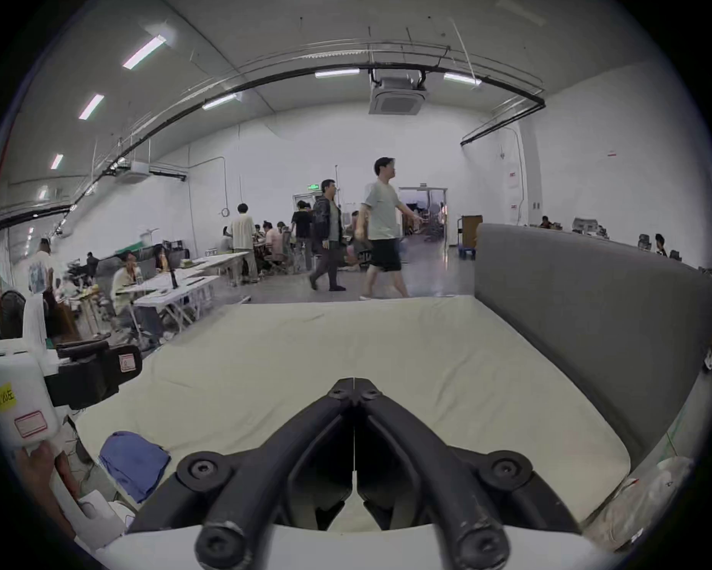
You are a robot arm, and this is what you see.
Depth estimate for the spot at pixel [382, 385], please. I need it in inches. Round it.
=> 27 inches
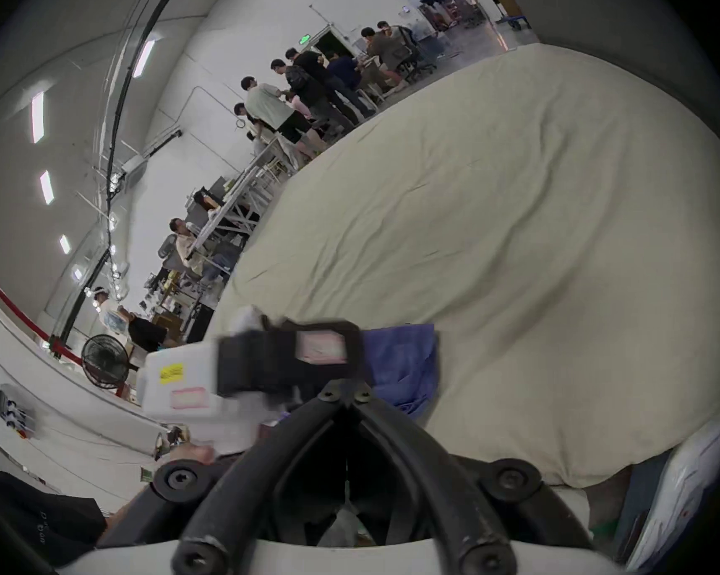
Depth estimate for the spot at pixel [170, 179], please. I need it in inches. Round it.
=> 259 inches
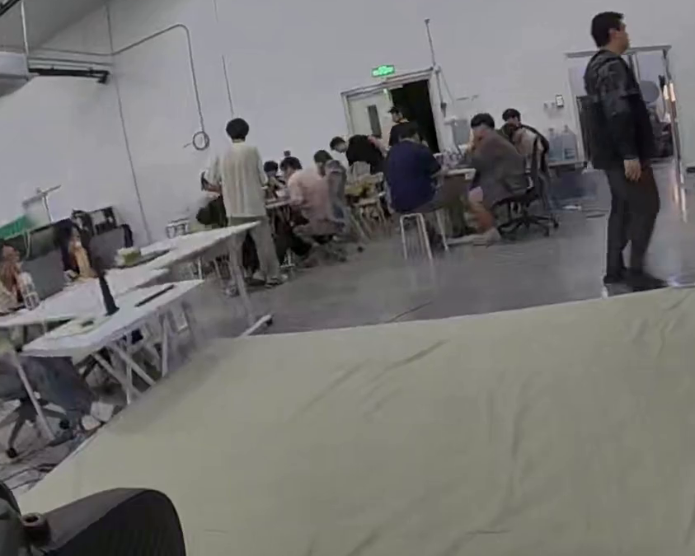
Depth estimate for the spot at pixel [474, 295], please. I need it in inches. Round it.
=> 126 inches
